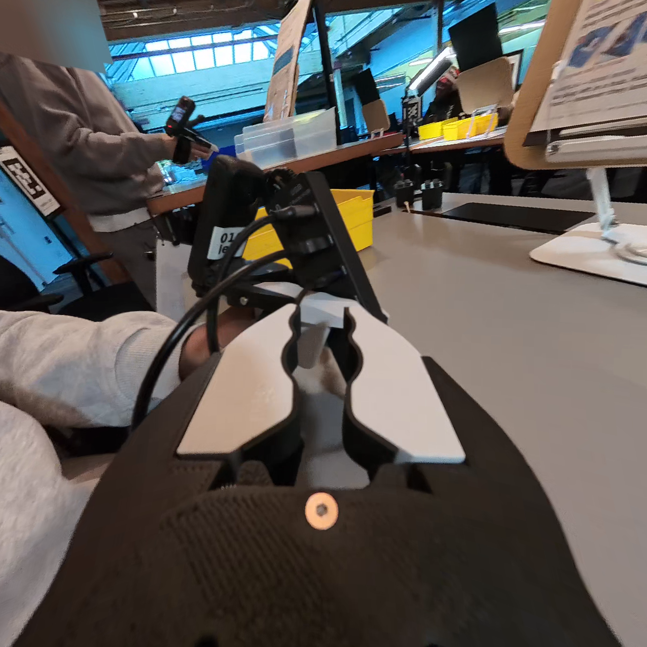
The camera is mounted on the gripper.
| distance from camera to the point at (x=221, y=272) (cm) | 18.0 |
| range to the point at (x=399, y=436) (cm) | 6.9 |
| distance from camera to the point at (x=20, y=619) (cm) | 13.8 |
